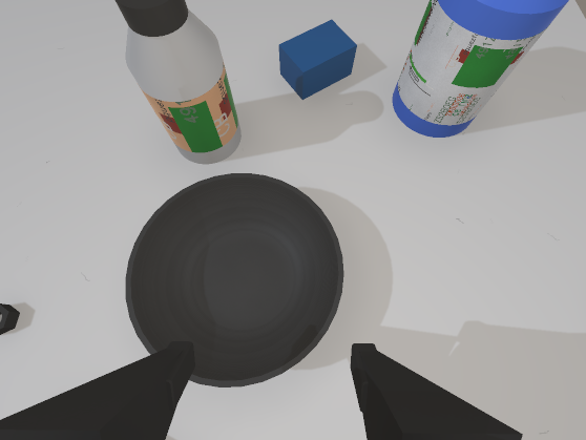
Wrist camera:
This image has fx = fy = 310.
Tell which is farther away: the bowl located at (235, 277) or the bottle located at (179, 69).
bowl
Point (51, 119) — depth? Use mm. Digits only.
251
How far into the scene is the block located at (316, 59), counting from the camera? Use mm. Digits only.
237
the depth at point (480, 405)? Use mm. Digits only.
173
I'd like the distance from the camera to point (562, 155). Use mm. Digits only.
237
